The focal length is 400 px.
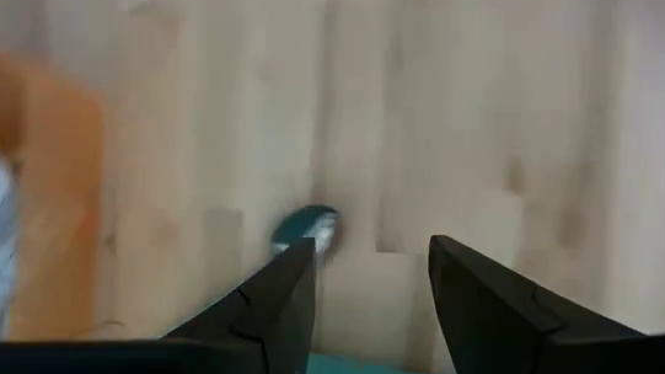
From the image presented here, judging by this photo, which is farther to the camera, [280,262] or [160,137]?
[160,137]

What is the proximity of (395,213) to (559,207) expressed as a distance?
10.6 cm

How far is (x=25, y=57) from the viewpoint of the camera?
273mm

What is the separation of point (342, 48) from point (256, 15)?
5.9 cm

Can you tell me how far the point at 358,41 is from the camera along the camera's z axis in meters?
0.252

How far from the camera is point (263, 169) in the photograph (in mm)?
267

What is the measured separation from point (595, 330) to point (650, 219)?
0.250m

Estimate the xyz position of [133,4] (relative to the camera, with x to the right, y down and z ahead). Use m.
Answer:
(-0.130, -0.119, 0.263)

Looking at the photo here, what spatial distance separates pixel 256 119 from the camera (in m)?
0.264

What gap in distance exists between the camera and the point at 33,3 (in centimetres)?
26.8

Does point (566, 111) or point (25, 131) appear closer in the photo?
point (25, 131)

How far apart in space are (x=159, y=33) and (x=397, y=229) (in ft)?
0.662

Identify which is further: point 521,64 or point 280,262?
point 521,64

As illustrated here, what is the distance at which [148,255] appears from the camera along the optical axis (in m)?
0.280

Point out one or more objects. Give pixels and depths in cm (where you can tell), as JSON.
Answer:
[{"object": "orange tray", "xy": [55, 193], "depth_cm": 22.9}, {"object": "spoon", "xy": [309, 231]}]

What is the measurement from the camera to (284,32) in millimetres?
256

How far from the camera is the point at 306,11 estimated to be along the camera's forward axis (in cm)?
25.3

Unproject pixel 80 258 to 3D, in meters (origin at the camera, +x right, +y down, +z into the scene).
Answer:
(-0.163, 0.047, 0.261)
